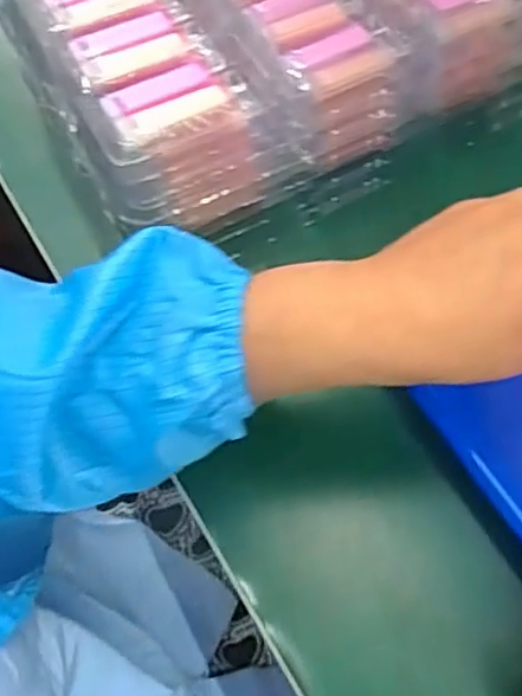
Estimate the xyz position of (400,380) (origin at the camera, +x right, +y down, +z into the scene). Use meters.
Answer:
(0.059, 0.013, 0.300)

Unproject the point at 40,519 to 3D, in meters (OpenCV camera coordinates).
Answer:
(-0.116, 0.089, 0.416)

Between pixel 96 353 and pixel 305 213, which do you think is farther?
pixel 305 213

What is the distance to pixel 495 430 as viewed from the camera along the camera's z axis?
35.8 cm

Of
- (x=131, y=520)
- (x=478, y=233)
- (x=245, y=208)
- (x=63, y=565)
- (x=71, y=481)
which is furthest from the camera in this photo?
(x=131, y=520)

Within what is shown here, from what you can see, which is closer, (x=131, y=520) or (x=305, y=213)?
(x=305, y=213)

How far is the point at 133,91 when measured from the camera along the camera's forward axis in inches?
14.74

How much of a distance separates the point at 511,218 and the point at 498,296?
42 millimetres

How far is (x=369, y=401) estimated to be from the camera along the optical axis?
390 millimetres

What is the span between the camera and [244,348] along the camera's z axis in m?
0.300

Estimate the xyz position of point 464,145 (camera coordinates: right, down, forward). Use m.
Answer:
(0.138, -0.137, 0.461)

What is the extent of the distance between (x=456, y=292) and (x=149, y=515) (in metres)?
0.319

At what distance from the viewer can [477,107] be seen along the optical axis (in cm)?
45.2

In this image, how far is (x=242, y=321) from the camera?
0.300m

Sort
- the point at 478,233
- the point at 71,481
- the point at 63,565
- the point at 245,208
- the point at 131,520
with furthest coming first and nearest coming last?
the point at 131,520
the point at 63,565
the point at 245,208
the point at 71,481
the point at 478,233

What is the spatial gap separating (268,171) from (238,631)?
0.312 meters

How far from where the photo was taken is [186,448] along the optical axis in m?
0.335

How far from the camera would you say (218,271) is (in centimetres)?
31.6

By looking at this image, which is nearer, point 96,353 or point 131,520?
point 96,353

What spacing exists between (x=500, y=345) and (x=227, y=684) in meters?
0.316

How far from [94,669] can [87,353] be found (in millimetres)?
154

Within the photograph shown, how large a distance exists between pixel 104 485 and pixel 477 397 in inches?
7.18

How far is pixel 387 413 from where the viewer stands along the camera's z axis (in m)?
0.388
